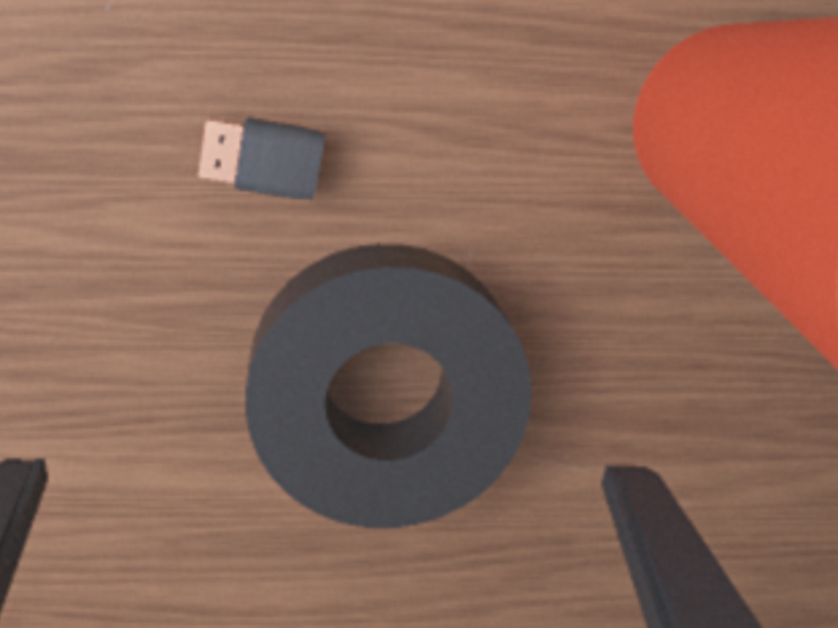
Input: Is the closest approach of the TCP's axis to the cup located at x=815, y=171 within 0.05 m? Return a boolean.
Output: False
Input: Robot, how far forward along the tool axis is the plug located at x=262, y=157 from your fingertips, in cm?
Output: Approx. 9.7 cm
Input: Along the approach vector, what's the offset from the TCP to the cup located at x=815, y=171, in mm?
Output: Approx. 24 mm
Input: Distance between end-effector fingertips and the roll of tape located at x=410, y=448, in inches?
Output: Approx. 4.1 in
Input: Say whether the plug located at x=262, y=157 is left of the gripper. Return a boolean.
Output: True
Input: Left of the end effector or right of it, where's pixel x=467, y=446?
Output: Right
